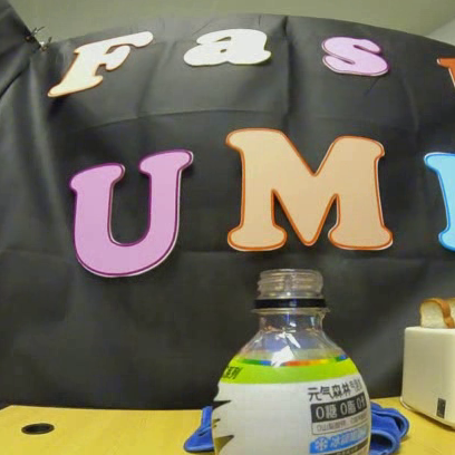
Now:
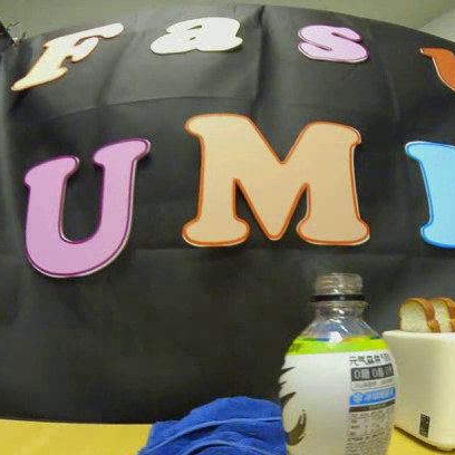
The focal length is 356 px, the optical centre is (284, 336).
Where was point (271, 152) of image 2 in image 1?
[304, 164]
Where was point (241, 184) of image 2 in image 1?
[278, 194]
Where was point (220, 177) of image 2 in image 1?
[259, 188]
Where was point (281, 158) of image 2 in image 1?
[313, 170]
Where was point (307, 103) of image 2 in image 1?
[334, 116]
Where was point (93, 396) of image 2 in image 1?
[142, 387]
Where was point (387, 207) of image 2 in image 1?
[408, 215]
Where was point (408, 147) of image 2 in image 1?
[427, 158]
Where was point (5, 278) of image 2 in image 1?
[56, 277]
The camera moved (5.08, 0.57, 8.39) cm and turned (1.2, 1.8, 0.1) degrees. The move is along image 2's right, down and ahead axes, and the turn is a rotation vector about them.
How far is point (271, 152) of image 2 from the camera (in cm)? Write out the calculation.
Same point in image 1: (304, 164)
Lens distortion: too large to triangulate
Depth: about 65.4 cm
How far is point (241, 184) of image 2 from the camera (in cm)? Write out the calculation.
Same point in image 1: (278, 194)
Lens distortion: too large to triangulate
Depth: about 65.1 cm
